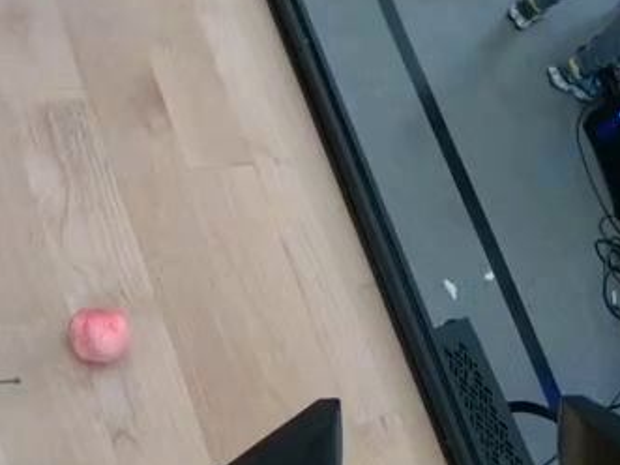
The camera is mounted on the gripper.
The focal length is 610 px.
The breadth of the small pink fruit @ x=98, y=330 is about 3.0 cm.
